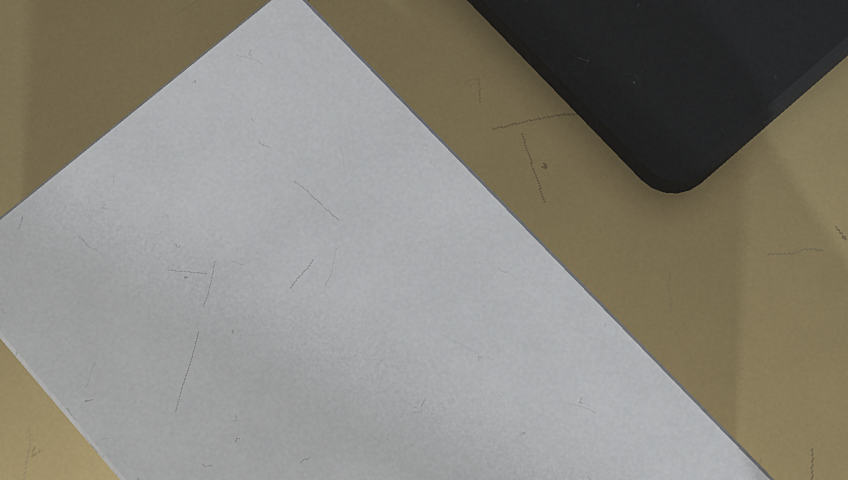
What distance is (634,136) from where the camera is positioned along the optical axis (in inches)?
12.39

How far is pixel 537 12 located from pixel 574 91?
2.0cm

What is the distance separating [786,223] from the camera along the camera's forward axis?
32.2 centimetres

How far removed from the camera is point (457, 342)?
25.9cm

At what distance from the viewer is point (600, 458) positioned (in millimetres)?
253

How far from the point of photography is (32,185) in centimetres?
32.4

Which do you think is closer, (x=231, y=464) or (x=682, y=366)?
(x=231, y=464)

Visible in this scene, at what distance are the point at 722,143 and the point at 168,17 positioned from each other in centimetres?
12.9

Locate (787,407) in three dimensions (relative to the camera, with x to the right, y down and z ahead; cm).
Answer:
(7.7, 3.6, 31.0)

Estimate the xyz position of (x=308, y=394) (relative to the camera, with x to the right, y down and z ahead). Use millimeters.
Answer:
(-20, 27, 256)

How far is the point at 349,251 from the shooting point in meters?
0.264

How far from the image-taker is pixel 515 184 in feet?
1.064

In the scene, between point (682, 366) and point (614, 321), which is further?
point (682, 366)

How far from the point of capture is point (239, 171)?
0.879 ft

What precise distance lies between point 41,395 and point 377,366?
0.300 ft

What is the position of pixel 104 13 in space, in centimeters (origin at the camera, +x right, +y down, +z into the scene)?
(-7.4, -5.2, 33.6)

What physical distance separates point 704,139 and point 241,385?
0.391ft

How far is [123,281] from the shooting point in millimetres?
262

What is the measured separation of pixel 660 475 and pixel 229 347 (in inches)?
3.10

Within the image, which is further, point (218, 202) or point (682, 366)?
point (682, 366)

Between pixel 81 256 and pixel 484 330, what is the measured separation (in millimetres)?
74
